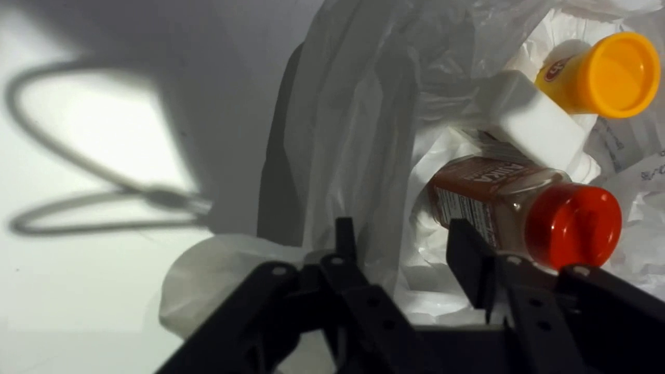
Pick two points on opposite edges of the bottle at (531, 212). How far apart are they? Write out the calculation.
Actual size ≈ 11.0 cm
Edges: (433, 176), (617, 243)
Size in the image = √((617 - 433)² + (243 - 176)²) = 196 px
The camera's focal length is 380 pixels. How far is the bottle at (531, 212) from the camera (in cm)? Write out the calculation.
Distance = focal length × actual size / size in the image = 380 × 11.0 / 196 = 21.3 cm
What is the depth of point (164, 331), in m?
0.244
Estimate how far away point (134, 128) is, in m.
0.213
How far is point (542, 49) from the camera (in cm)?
26.3
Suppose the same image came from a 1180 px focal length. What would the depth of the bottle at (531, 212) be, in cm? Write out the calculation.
Distance = focal length × actual size / size in the image = 1180 × 11.0 / 196 = 66.2 cm
